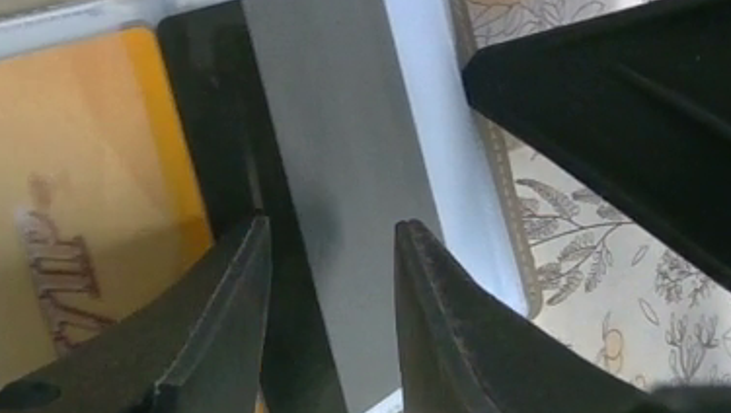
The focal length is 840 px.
**Question:** What distance is the spot at pixel <80, 306> from the camera at?
**Answer:** about 0.129 meters

**Question:** How far off is the spot at pixel <692, 63> from whoever took this picture?
**Answer:** about 0.162 meters

**Question:** For this image, determine the depth of the spot at pixel <634, 174>.
**Answer:** about 0.169 meters

**Question:** what depth is the spot at pixel <344, 322> at
**Answer:** about 0.167 meters

**Question:** How far off is the spot at pixel <266, 49> from whoever took this picture?
**Answer:** about 0.153 meters

**Question:** Let me know the depth of the spot at pixel <386, 207>.
**Answer:** about 0.174 meters

**Question:** What distance separates the spot at pixel <675, 211> from the camera?
**Answer:** about 0.164 meters

